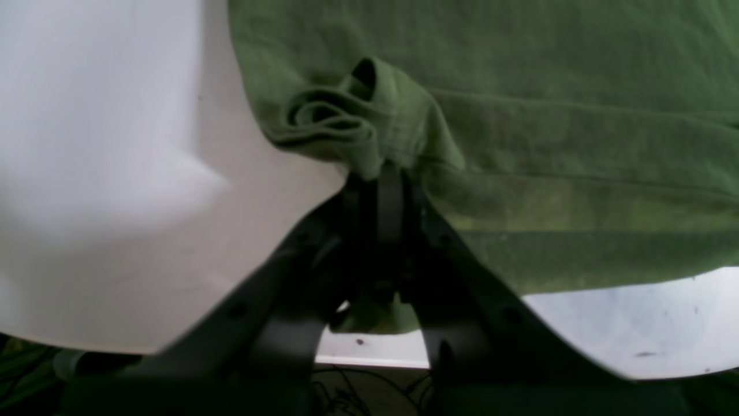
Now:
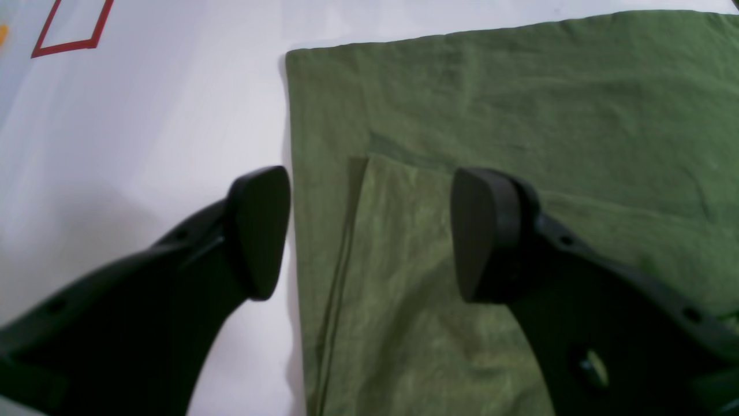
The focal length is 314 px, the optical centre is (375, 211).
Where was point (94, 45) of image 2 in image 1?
out of view
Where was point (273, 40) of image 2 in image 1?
out of view
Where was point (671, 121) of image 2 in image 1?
out of view
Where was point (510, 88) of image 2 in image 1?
out of view
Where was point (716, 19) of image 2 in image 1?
out of view
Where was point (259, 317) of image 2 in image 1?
[172, 32]
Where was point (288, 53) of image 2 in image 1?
out of view
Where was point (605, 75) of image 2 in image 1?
out of view
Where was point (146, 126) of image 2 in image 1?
out of view
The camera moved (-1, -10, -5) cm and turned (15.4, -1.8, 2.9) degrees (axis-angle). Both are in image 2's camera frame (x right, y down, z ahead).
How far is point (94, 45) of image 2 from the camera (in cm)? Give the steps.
Same point in image 1: out of view, so can't triangulate
Depth by eye ~ 28.8 cm
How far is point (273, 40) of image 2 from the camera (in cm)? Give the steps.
Same point in image 1: out of view, so can't triangulate
Depth by eye ~ 27.1 cm
